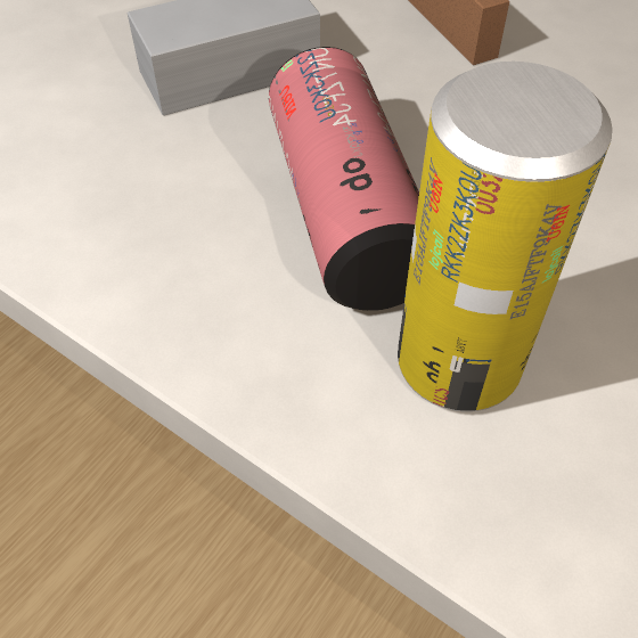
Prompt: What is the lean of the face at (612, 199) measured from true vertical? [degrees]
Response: 90 degrees

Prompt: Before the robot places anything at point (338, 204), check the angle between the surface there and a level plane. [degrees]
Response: 35 degrees

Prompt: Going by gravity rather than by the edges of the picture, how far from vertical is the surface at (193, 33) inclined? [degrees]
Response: 90 degrees

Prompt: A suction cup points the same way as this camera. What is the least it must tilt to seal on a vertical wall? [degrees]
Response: 53 degrees

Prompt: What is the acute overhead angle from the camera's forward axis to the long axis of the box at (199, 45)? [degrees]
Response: 66 degrees

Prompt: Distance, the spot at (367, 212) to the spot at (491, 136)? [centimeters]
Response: 10.1 cm

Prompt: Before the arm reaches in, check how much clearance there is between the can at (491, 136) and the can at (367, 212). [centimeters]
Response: 0.6 cm

